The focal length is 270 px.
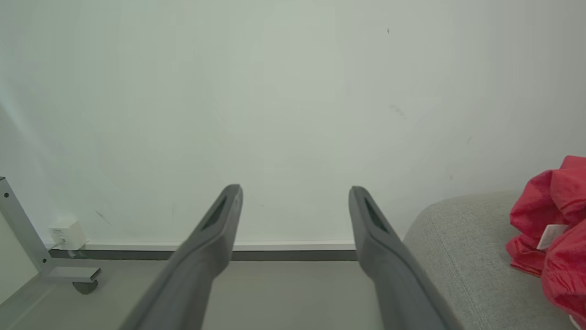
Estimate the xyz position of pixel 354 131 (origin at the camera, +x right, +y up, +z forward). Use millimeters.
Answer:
(144, 79, 639)

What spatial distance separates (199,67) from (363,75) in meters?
0.370

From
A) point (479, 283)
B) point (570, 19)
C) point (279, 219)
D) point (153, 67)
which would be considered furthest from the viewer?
point (279, 219)

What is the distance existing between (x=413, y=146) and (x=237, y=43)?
1.518 ft

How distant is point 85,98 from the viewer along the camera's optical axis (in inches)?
28.05

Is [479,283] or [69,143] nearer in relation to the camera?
[479,283]

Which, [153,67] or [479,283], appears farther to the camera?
[153,67]

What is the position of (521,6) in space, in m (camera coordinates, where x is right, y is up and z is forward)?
(0.430, 0.299, 0.491)

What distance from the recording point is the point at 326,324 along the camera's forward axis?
0.616 m

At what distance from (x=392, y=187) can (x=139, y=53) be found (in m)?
0.688

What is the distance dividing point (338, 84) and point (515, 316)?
501 millimetres

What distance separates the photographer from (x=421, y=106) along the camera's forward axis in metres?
0.593

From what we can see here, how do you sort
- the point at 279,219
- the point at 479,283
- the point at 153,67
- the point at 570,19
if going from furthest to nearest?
the point at 279,219 > the point at 153,67 > the point at 570,19 > the point at 479,283

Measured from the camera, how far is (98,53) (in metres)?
0.661

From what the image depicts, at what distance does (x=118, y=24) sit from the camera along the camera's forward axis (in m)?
0.627

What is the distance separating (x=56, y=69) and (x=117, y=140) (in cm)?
22.3

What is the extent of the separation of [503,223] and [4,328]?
1.168 metres

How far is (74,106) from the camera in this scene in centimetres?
72.7

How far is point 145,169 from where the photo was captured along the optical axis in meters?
0.769

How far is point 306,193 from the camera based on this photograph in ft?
2.380

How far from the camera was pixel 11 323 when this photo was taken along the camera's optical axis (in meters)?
0.704

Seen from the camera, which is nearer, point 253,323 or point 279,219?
point 253,323

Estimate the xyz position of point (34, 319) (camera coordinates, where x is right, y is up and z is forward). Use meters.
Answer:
(-0.731, -0.434, 0.725)
